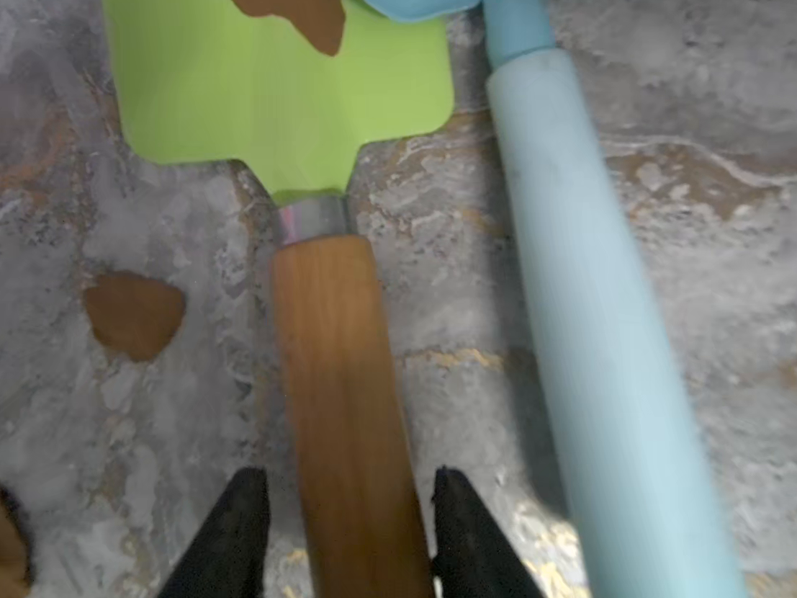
**Question:** If the blue trowel at (585, 305) were mistakenly moved to exactly where the green trowel at (227, 102) is, would it shift to the left or right?
**Answer:** left

**Question:** Which side edge, left or right, could the green trowel at (227, 102) reach with the shorter sideways trip?
**Answer:** left

